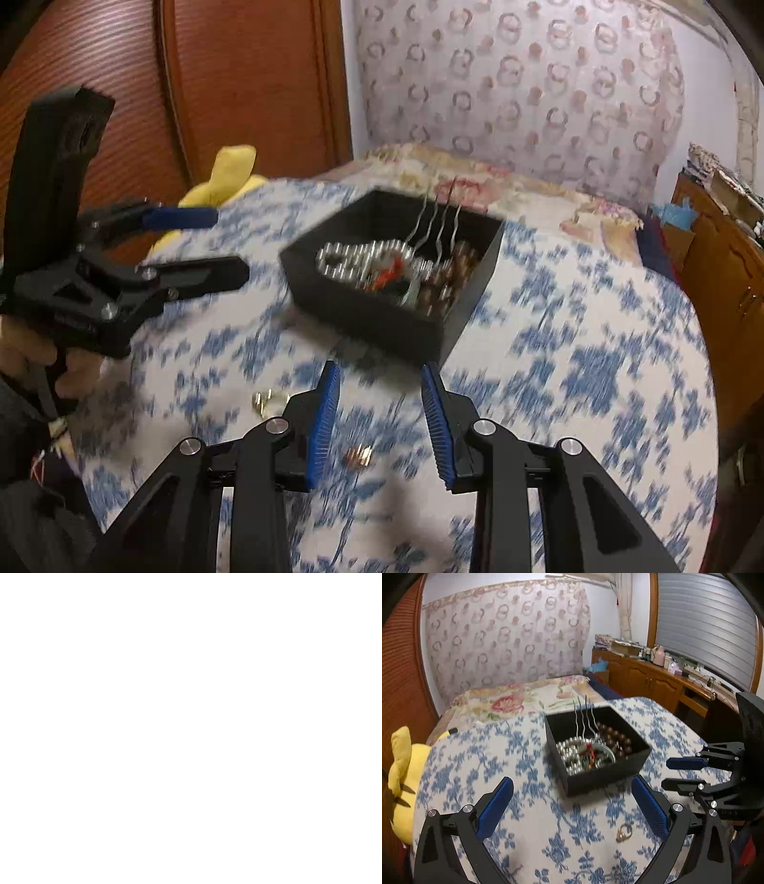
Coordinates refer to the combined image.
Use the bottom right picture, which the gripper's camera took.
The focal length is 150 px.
deeper of the floral cover @ (515, 697) and the black open box @ (604, 776)	The floral cover.
distance camera to the blue-flowered cloth @ (530, 812)	16.9 centimetres.
viewer distance to pixel (515, 758)	24.0 centimetres.
